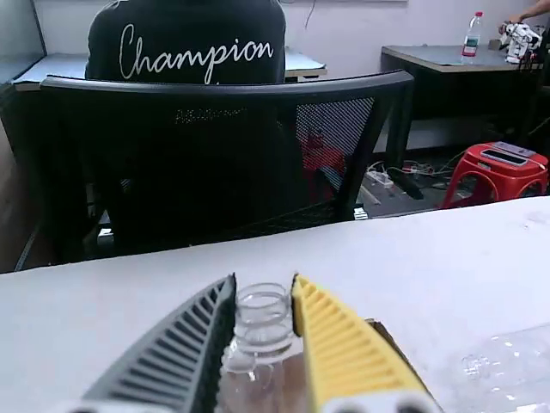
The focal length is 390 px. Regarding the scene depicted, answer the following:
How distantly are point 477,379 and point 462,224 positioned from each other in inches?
9.51

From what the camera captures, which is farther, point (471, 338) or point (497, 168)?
point (497, 168)

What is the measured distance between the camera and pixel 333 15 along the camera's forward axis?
2.177m

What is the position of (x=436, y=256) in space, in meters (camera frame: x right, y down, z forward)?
(0.192, 0.057, 0.462)

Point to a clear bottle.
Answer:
(259, 323)

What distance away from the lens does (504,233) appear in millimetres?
493

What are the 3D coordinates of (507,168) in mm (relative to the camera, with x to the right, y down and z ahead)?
(966, -170, 1620)

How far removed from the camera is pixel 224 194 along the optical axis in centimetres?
71.2

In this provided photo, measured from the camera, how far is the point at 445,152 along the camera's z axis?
260.1cm

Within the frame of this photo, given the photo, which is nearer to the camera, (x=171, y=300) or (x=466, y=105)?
(x=171, y=300)

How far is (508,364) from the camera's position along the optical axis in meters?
0.332

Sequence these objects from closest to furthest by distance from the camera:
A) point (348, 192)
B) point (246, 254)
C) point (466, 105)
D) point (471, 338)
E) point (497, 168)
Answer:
point (471, 338) → point (246, 254) → point (348, 192) → point (497, 168) → point (466, 105)

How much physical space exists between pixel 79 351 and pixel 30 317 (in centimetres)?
8.8

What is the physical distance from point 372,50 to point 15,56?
182.1cm

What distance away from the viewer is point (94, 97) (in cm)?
57.5

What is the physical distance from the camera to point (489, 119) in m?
2.443

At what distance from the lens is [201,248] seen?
0.510m

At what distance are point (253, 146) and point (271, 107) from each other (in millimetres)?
81
